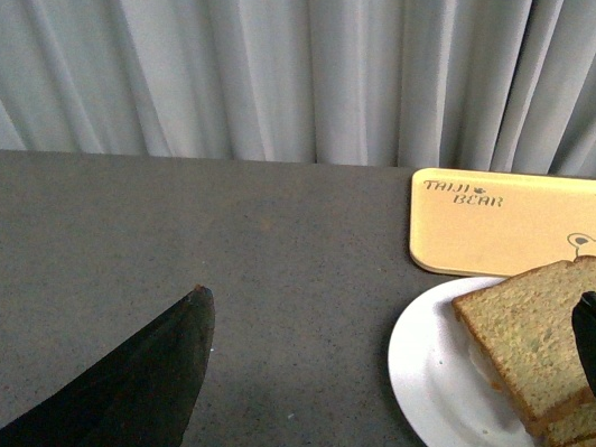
Determine the lateral and vertical displacement of the end effector required to align it with the plate at pixel (x=440, y=383) in the end effector's frame. Answer in cm.

It needs 6.5 cm to the right and 23.3 cm down.

How much further along its pointing direction must the tool tip go to reach the level of the plate at pixel (x=440, y=383)? Answer in cm.

Estimated 16.4 cm.

